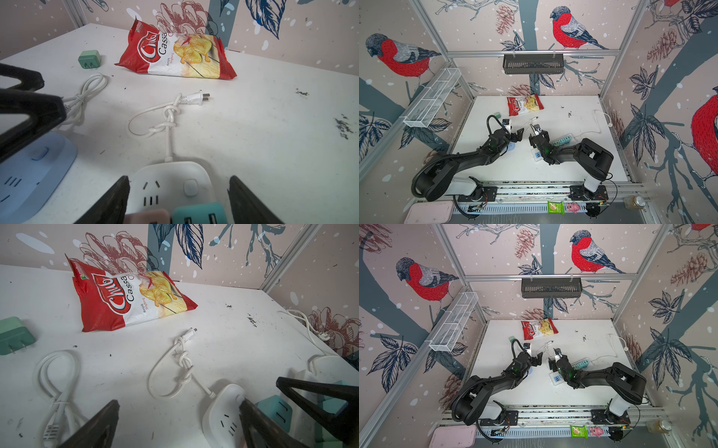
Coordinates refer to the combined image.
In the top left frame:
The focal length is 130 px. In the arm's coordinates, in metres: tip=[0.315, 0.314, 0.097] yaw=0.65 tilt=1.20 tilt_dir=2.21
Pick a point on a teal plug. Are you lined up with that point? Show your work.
Teal plug: at (198, 215)
Going straight down, the gripper lands at: (176, 197)
Offset right in the image ≈ 0.016 m
Offset up in the image ≈ -0.017 m
Image right, in the arm's axes = (cos(yaw), sin(yaw)) = (cos(0.65), sin(0.65)) = (0.796, 0.605)
Image up, in the arm's axes = (-sin(yaw), cos(yaw)) = (-0.605, 0.796)
Move = offset right × image right + offset up × image up = 0.016 × (0.796, 0.605) + (-0.017) × (-0.605, 0.796) = (0.023, -0.004) m
New position = tip + move = (0.315, 0.314) + (0.023, -0.004) = (0.338, 0.310) m
Length of the move = √(0.023² + (-0.004)²) = 0.023 m
Lined up (within 0.02 m)? 0.023 ≥ 0.02, so no
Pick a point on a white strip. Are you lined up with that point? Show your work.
White strip: at (166, 170)
Going straight down, the gripper lands at: (176, 197)
Offset right in the image ≈ -0.012 m
Offset up in the image ≈ 0.027 m
Image right, in the arm's axes = (cos(yaw), sin(yaw)) = (cos(0.65), sin(0.65)) = (0.796, 0.605)
Image up, in the arm's axes = (-sin(yaw), cos(yaw)) = (-0.605, 0.796)
Move = offset right × image right + offset up × image up = -0.012 × (0.796, 0.605) + 0.027 × (-0.605, 0.796) = (-0.026, 0.014) m
New position = tip + move = (0.315, 0.314) + (-0.026, 0.014) = (0.289, 0.328) m
Length of the move = √((-0.026)² + 0.014²) = 0.030 m
Lined up (within 0.02 m)? 0.030 ≥ 0.02, so no
